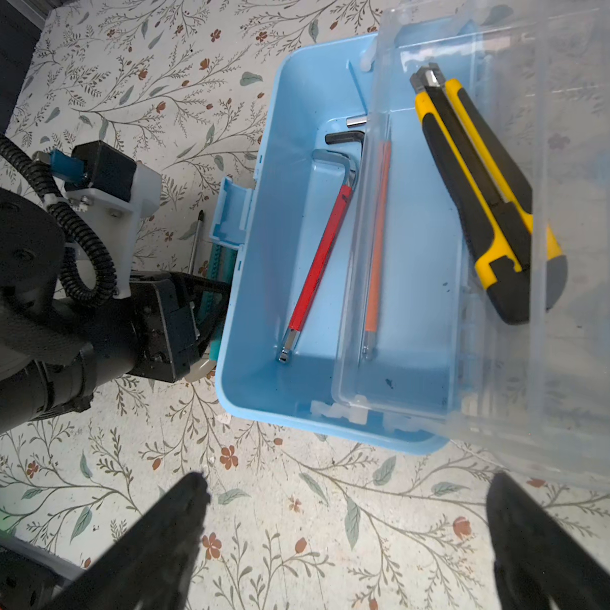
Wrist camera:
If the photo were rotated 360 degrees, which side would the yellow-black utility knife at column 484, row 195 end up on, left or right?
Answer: right
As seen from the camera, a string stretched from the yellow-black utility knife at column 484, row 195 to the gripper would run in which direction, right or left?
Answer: left
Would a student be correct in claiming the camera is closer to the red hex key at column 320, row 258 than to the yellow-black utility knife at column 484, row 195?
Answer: no
